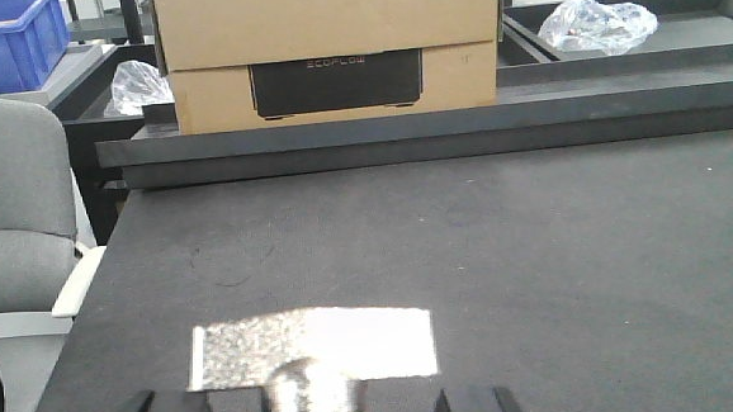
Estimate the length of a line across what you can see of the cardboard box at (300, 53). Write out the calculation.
Real span: about 45.8 cm
Edges: (161, 53), (495, 53)
Apparent span = 495 - 161 = 334 px
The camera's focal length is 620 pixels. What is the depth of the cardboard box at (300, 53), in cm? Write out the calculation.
Distance = focal length * real span / apparent span = 620 * 45.8 / 334 = 85.0 cm
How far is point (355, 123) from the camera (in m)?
0.881
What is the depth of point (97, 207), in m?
1.326
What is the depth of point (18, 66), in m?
1.354
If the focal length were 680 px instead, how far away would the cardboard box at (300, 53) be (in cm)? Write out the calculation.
Distance = focal length * real span / apparent span = 680 * 45.8 / 334 = 93.2 cm
